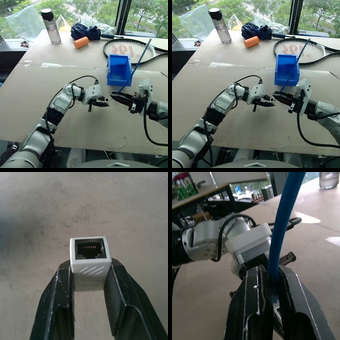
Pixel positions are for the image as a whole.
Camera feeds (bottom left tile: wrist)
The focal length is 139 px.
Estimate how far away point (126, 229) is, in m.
0.165
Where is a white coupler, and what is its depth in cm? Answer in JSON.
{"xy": [89, 263], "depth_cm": 7.5}
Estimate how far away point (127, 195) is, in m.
0.207
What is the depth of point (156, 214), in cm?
18.0
